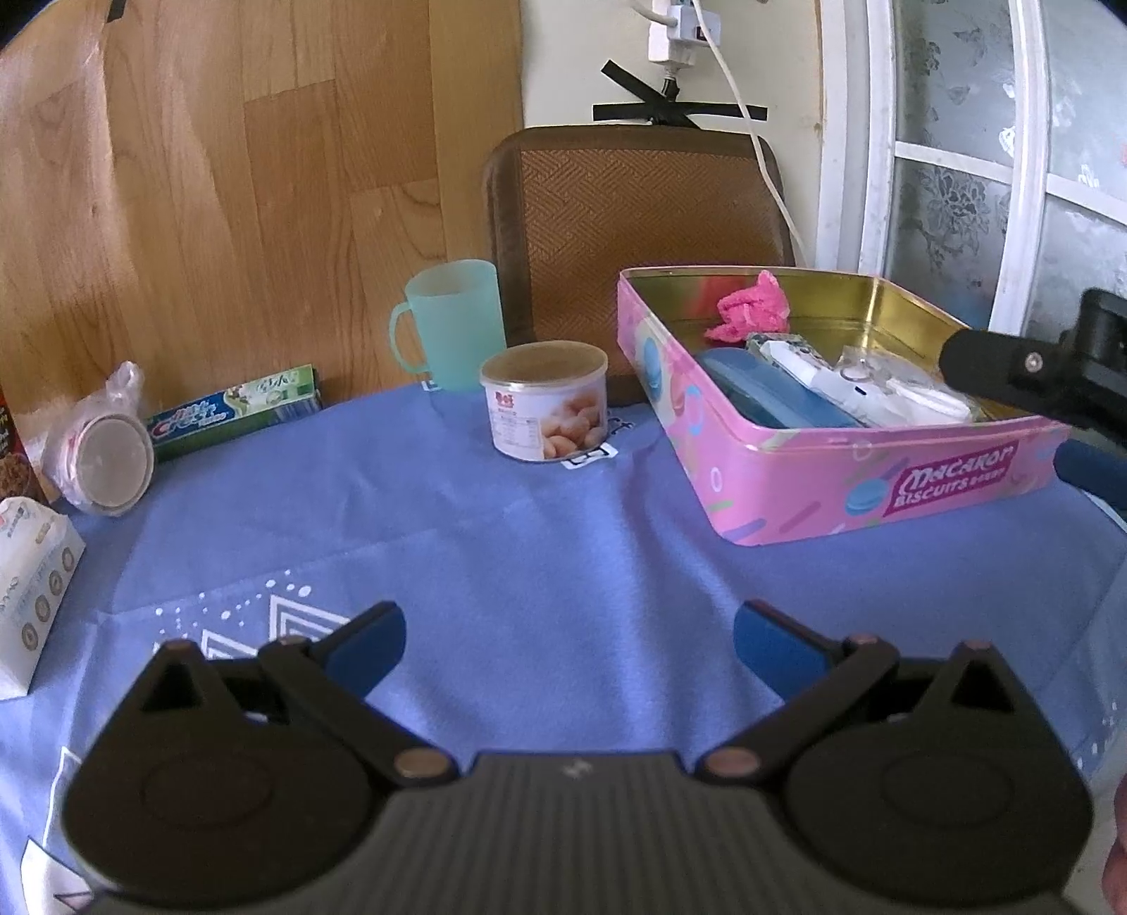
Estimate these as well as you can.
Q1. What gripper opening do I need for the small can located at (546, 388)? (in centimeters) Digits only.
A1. 7.5

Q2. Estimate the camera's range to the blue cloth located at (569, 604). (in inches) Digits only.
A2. 9.3

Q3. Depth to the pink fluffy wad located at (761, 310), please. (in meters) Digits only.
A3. 0.437

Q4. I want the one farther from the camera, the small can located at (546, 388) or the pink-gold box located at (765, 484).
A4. small can

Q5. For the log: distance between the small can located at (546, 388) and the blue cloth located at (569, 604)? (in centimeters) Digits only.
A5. 13.5

